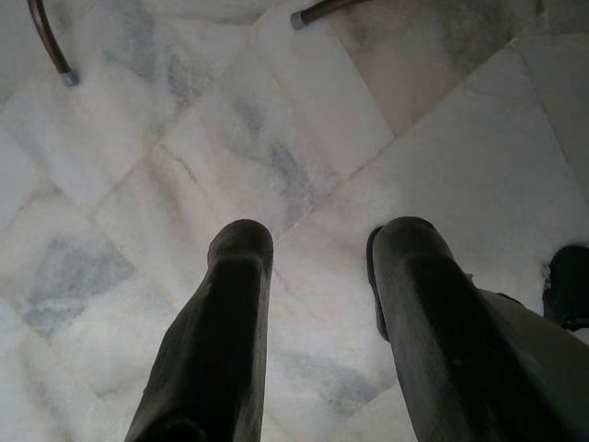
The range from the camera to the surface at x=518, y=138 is 58.9 cm.
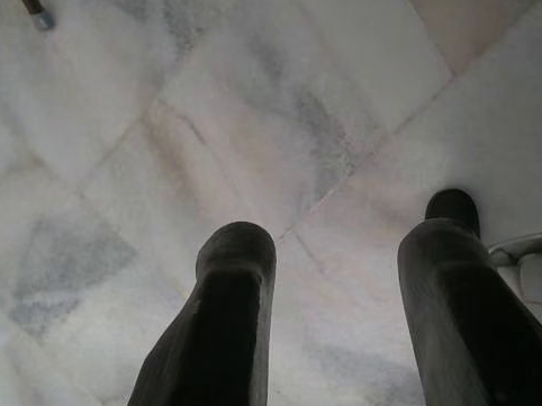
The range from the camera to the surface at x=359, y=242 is 61.2 cm.
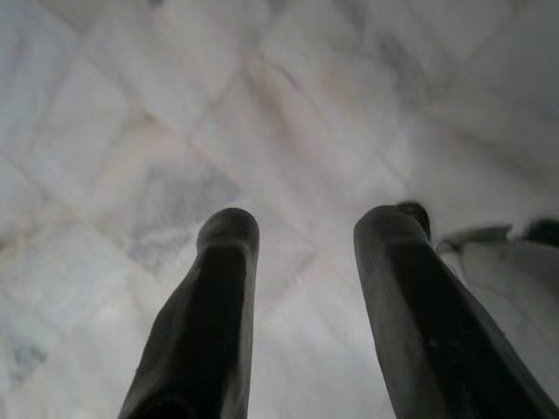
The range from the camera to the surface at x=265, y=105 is 60.8 cm.
